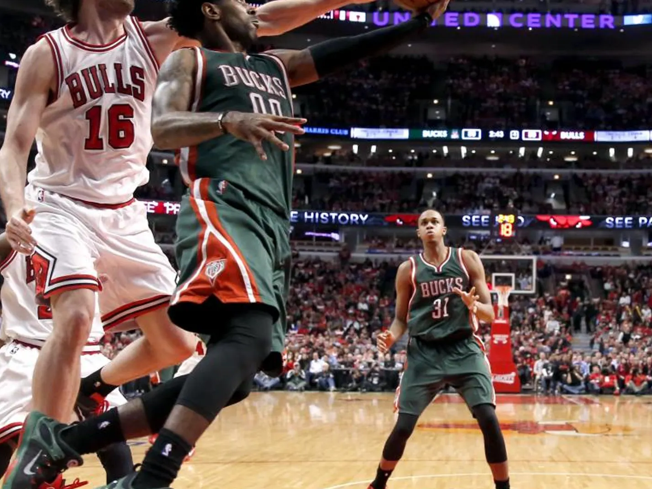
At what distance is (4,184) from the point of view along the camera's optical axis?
12.3ft

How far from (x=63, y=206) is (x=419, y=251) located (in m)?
35.5

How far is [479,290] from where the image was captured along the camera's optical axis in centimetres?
687

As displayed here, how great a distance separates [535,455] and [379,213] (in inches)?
1247

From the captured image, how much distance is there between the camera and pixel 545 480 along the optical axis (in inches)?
301

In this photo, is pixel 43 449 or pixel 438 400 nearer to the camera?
pixel 43 449

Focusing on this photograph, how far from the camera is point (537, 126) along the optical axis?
43.6 m

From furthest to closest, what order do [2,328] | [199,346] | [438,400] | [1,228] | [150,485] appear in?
[1,228], [438,400], [199,346], [2,328], [150,485]

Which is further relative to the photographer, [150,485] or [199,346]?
[199,346]

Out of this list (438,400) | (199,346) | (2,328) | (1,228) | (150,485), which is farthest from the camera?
(1,228)

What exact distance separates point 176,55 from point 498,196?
40.3m

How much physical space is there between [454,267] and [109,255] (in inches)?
142

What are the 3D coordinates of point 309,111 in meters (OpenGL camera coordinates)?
(-0.86, 6.74, -44.43)

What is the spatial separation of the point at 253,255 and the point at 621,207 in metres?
40.9

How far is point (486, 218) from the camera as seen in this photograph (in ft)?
132

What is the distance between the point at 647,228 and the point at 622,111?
6.84 m

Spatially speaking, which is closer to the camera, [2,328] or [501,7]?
[2,328]

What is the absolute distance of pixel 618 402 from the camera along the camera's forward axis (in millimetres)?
21546

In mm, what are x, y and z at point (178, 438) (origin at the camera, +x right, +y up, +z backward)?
(-473, -621, -2784)

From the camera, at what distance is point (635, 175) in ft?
145

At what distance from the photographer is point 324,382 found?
2573 cm

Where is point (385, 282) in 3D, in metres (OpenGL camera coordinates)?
(2.57, -1.64, -37.99)

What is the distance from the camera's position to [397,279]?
7217 mm
